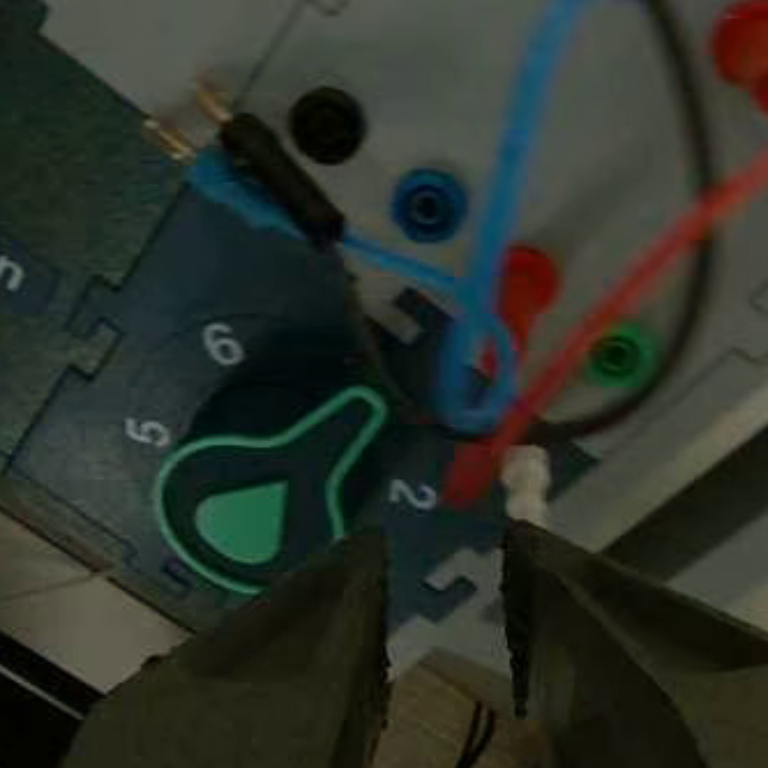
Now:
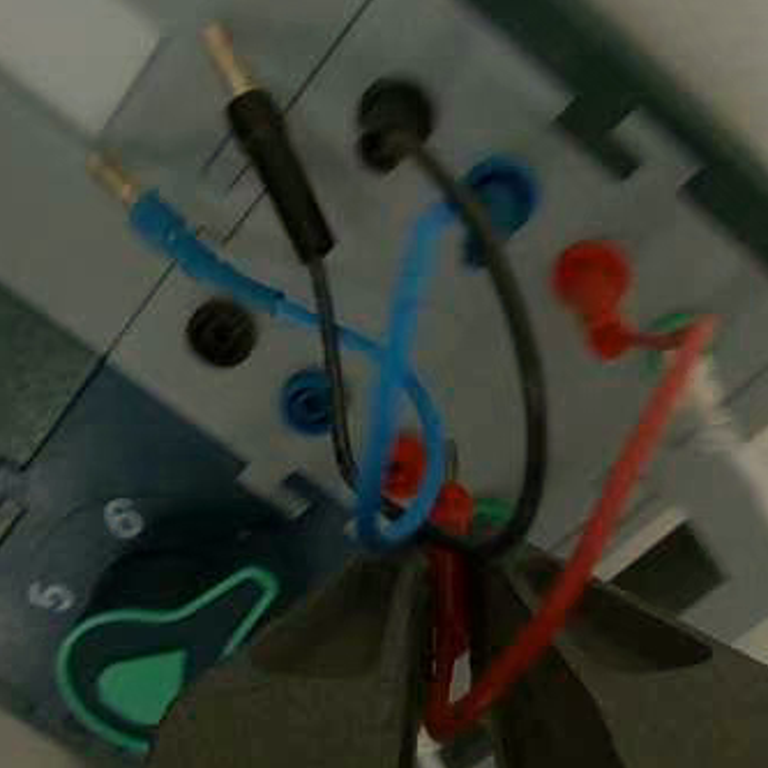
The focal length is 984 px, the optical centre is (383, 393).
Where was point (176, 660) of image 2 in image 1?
[277, 493]
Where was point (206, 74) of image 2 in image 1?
out of view
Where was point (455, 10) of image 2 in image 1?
out of view
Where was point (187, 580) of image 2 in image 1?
[290, 404]
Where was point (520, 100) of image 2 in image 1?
out of view
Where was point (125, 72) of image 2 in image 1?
out of view
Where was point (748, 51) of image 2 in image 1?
out of view
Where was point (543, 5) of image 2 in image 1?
out of view
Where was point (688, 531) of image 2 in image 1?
out of view
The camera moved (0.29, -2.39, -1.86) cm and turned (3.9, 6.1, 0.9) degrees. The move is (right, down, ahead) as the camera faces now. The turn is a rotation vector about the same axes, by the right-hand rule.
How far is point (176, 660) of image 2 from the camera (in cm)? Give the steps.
In image 1: (277, 493)
Lens distortion: small
Corrected for the turn = (277, 493) rotated by (-3.9, -6.1, -0.9) degrees = (170, 566)
Shift in y = 566 - 660 = -94 px
Pixels from centre = 566 - 393 = 173 px
Depth = (focal length * move down - pixels from centre * move ahead) / shift = (984 * (-2.39) - 173 * (-1.86)) / (-94) = (-2351.76 - (-321.78)) / (-94) = -2029.98 / (-94) = 21.6 cm
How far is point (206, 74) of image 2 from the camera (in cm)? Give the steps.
In image 1: out of view, so can't triangulate
Estimated depth: about 17.1 cm
